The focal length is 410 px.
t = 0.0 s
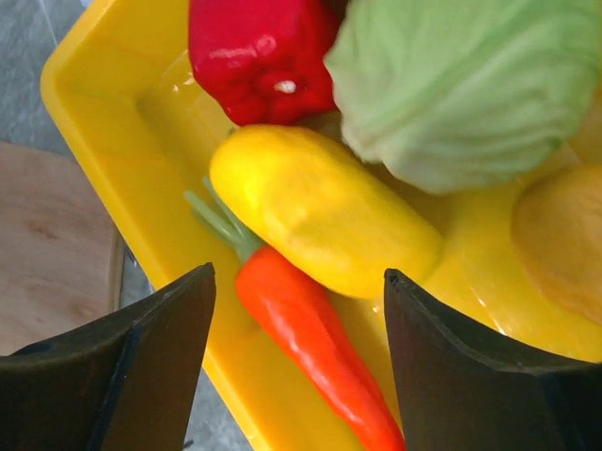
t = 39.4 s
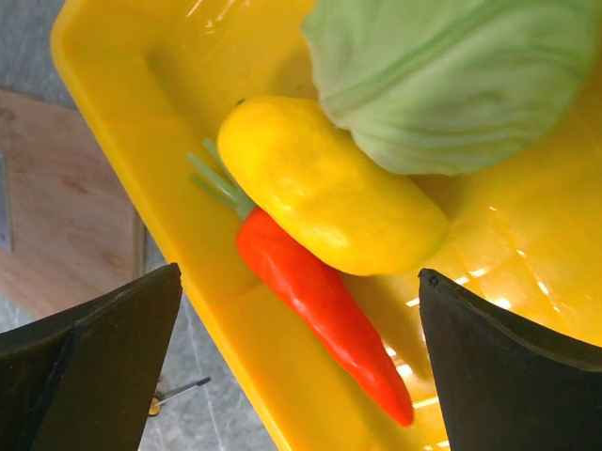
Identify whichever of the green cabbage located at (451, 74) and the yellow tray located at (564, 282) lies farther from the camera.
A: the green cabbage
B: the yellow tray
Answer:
B
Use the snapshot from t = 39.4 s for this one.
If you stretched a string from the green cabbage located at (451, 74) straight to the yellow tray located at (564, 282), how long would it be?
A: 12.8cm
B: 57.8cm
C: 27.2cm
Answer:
A
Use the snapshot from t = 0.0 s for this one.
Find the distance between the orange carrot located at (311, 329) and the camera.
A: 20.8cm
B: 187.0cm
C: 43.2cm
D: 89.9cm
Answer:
A
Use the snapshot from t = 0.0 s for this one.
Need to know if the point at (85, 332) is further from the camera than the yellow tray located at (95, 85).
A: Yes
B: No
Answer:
B
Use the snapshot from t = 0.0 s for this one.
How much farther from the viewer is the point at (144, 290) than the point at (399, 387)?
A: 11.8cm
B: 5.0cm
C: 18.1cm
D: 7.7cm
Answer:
C
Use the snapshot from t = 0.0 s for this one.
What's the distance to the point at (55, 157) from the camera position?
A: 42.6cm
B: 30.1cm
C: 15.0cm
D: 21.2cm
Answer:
B
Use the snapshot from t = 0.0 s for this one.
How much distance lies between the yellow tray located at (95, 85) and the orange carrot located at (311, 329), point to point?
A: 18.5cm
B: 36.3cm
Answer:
A
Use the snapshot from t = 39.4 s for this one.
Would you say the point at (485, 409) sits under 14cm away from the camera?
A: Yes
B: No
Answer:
A
